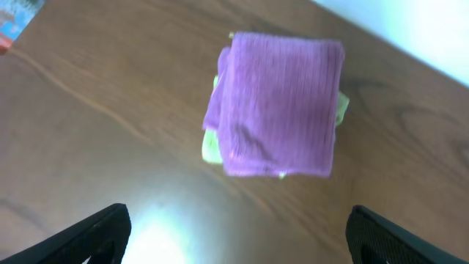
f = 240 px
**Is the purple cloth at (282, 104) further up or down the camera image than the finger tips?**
The purple cloth at (282, 104) is further up in the camera image.

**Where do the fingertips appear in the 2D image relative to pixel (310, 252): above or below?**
In the 2D image, the fingertips are above pixel (310, 252).

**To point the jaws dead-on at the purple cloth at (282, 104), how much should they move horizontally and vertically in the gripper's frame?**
Move 5.4 centimetres to the right and 2.0 centimetres down.

